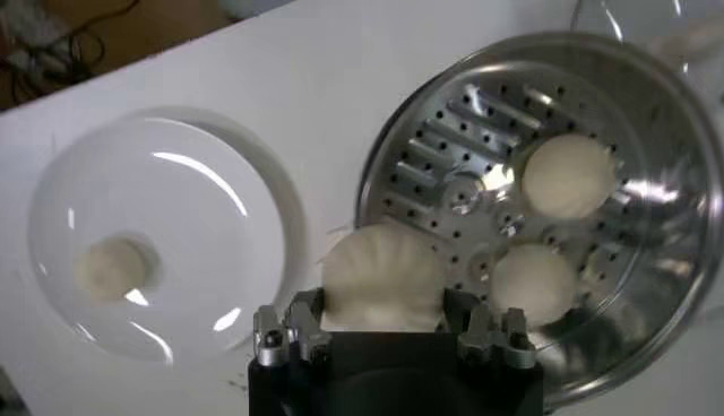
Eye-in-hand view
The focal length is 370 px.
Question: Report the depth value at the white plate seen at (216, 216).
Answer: Somewhere near 0.482 meters.

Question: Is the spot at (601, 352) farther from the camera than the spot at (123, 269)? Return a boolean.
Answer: False

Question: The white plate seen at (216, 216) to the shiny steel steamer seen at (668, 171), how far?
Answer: Around 0.493 meters, point to point.

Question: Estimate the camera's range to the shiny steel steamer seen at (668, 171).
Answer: Roughly 0.332 meters from the viewpoint.

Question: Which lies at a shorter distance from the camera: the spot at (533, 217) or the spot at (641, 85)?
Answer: It looks like the spot at (641, 85) is nearer.

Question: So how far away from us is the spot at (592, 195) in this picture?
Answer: I'd estimate 0.313 meters.

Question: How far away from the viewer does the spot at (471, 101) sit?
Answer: Its depth is about 0.335 meters.

